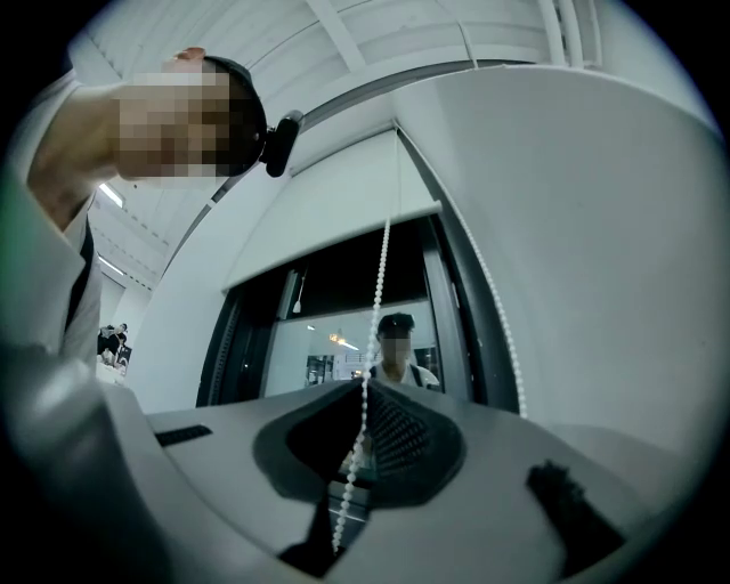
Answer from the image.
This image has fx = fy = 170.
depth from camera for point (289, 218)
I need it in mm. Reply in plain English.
Point (289, 218) appears at a camera distance of 580 mm.
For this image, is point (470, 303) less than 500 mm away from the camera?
Yes
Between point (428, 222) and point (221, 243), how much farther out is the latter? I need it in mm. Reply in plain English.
The camera's distance to point (221, 243) is greater than its distance to point (428, 222) by 196 mm.
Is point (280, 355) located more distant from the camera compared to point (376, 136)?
No
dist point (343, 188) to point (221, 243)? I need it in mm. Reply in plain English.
The estimated distance from point (221, 243) to point (343, 188) is 526 mm.
